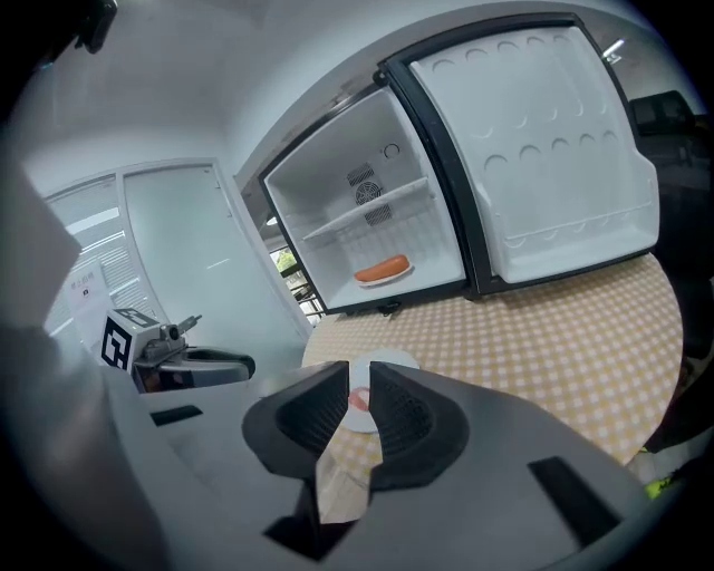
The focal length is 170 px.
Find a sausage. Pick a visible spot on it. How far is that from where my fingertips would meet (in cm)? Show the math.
Where the fingertips would meet: pixel (347, 359), depth ≈ 10.7 cm
Sausage: pixel (393, 267), depth ≈ 45.1 cm
Ahead = object depth − fingertip depth = 45.1 − 10.7 = 34.4 cm
Right of the fingertips ≈ 10.4 cm
Down from the fingertips ≈ -8.9 cm
Distance = √(ahead² + right² + down²) = √(34.4² + 10.4² + (-8.9)²) = 37.0 cm
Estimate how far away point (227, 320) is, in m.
1.17
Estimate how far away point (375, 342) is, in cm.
35.5
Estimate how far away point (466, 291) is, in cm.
32.0
